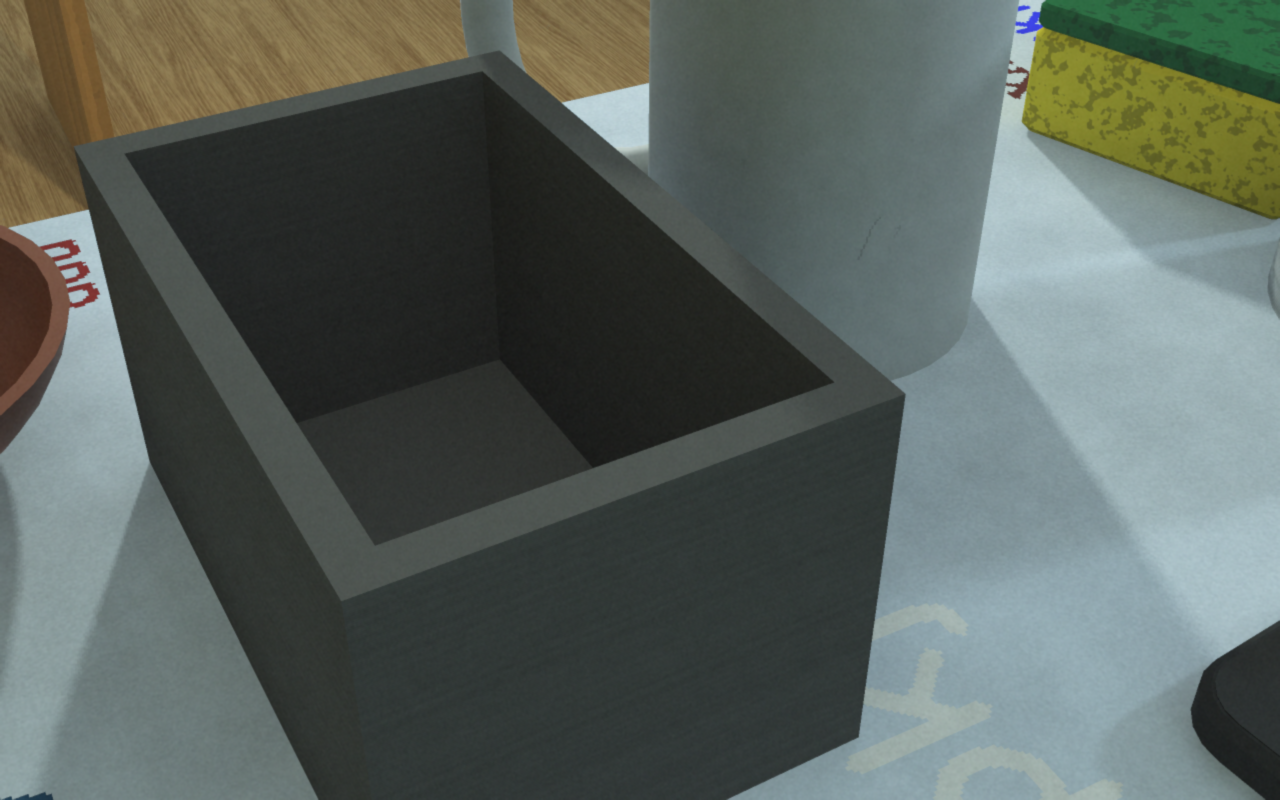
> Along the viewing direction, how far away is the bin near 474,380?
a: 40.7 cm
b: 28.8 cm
b: 28.8 cm
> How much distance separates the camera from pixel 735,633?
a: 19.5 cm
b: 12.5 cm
a: 19.5 cm
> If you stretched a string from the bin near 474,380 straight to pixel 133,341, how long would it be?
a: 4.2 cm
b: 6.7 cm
b: 6.7 cm
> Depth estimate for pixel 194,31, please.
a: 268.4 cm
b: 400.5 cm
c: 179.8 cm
a: 268.4 cm
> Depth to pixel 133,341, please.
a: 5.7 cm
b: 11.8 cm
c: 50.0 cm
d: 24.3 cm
d: 24.3 cm
